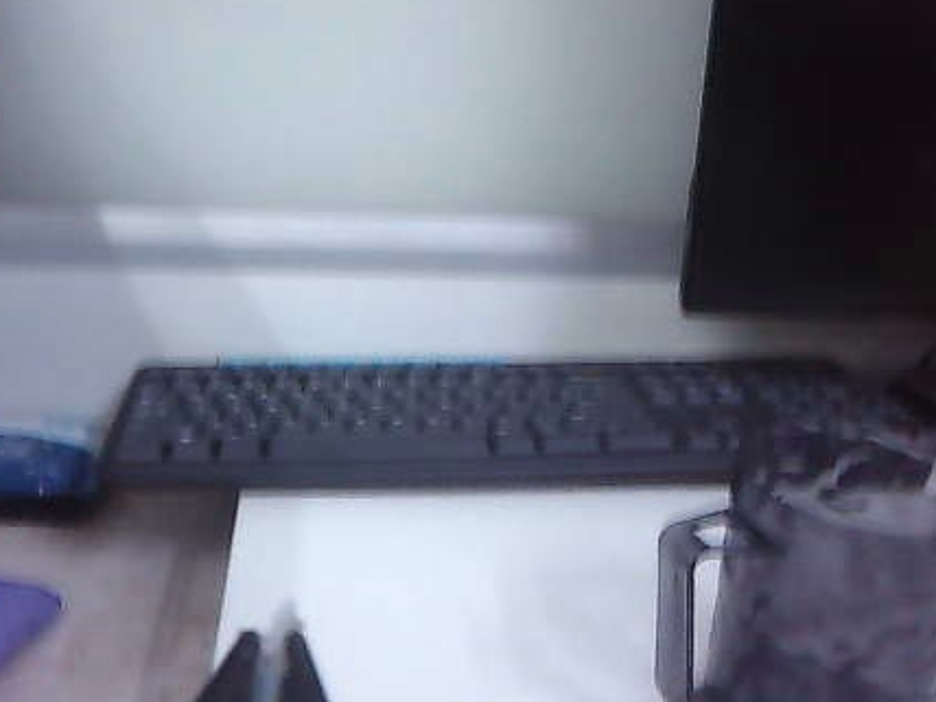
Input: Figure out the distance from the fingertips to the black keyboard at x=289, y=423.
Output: 0.438 m
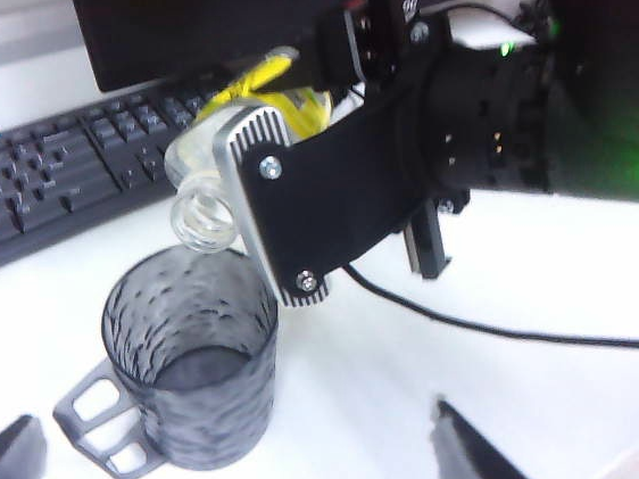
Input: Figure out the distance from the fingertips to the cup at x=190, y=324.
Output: 0.215 m
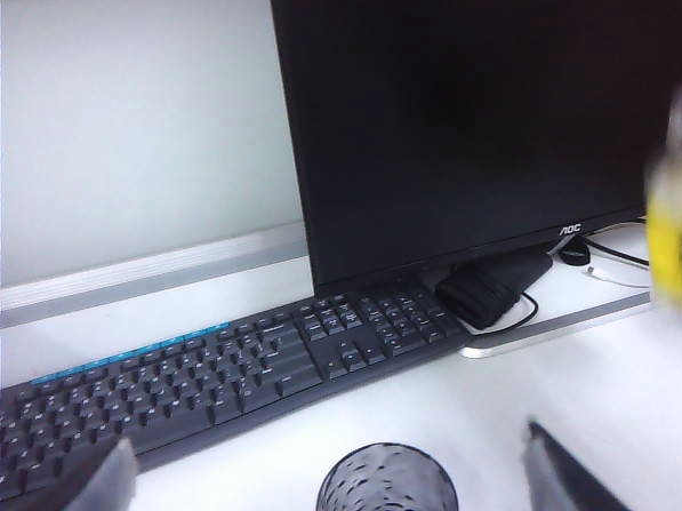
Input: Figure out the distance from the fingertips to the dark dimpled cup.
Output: 0.260 m
